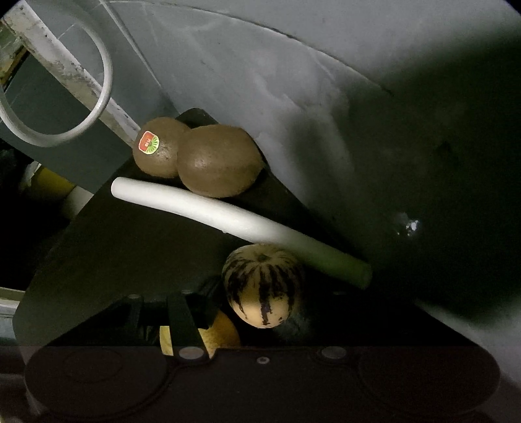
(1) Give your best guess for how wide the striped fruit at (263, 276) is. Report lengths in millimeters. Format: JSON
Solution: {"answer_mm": 45}
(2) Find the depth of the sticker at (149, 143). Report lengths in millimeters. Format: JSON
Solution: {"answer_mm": 186}
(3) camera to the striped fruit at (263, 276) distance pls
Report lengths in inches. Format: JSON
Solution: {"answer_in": 5.2}
